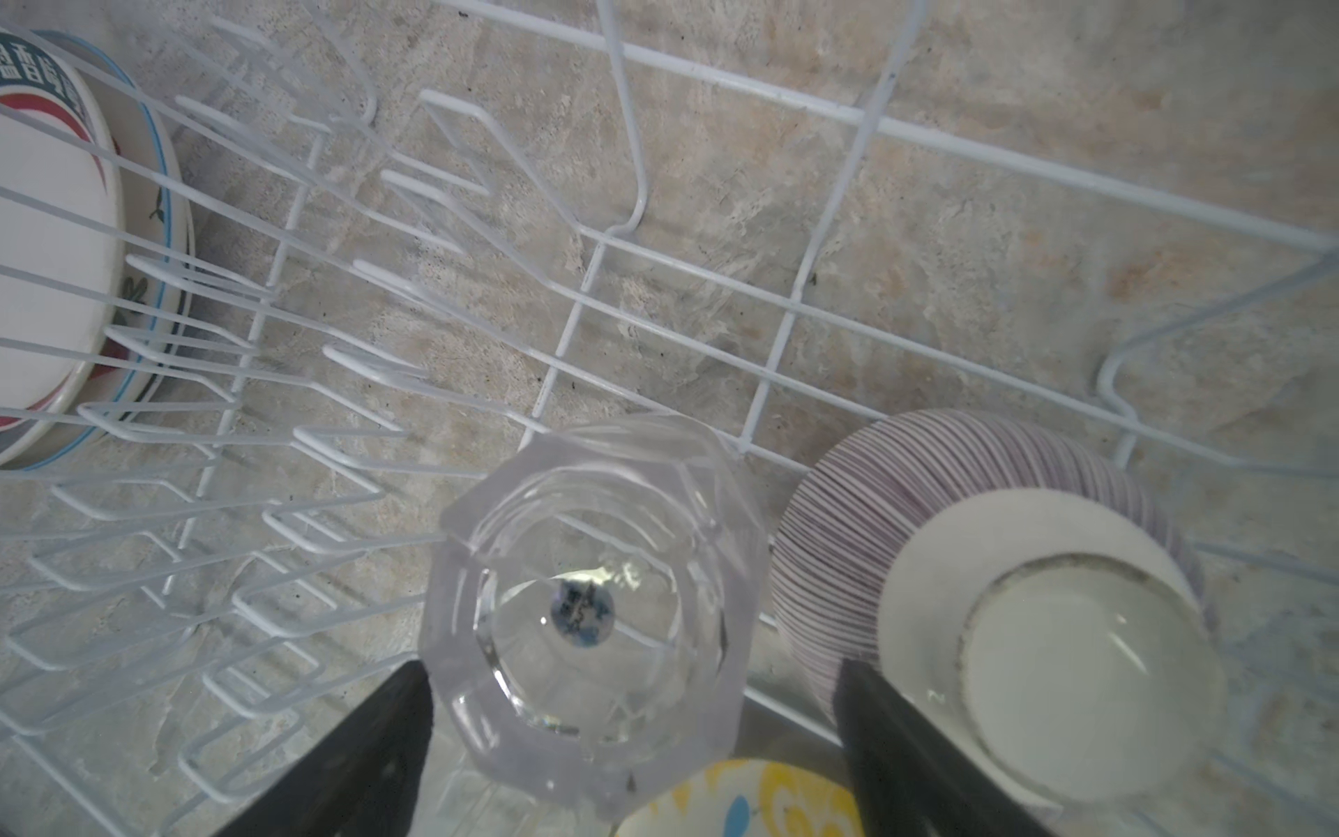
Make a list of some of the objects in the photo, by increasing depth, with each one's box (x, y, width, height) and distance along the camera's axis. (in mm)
- clear glass cup: [420, 416, 349, 406], 91 mm
- purple striped bowl: [772, 409, 432, 304], 134 mm
- yellow patterned bowl: [616, 760, 247, 77], 153 mm
- white plate: [10, 31, 182, 436], 214 mm
- white dish rack: [0, 0, 1339, 837], 249 mm

